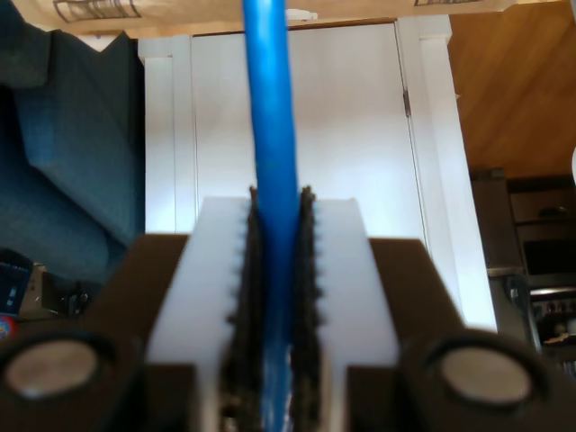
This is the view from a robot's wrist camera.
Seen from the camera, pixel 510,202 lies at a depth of 3619 millimeters.
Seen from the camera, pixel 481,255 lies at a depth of 1720 millimeters.
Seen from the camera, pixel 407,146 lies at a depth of 1832 millimeters.
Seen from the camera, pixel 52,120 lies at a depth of 1173 millimeters.
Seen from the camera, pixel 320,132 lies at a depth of 1851 millimeters.
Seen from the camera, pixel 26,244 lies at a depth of 1315 millimeters.
